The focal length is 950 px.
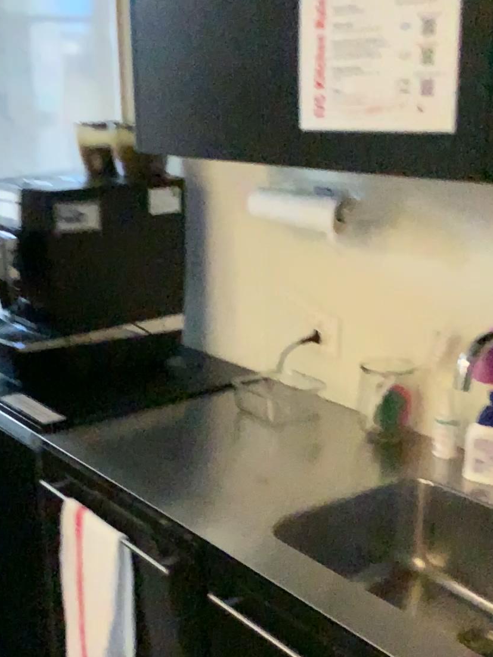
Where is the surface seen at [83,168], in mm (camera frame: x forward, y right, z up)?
(2423, -415, 404)

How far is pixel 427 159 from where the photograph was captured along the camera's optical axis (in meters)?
1.32

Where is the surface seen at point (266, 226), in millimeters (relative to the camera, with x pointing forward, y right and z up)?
(2175, 44, 229)

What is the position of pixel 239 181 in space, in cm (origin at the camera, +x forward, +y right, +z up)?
(225, -2, 34)

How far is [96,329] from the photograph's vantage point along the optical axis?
2172 mm

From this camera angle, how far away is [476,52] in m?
1.24

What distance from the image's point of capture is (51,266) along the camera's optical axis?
2157 millimetres

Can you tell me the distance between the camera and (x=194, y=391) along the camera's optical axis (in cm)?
222

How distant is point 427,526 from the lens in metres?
1.69

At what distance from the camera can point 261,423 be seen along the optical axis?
6.60 feet

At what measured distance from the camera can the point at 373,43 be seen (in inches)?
54.2

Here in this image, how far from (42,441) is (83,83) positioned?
1210 millimetres

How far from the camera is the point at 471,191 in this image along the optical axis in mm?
1607

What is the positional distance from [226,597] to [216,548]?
0.08m

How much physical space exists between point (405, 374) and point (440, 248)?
27 cm
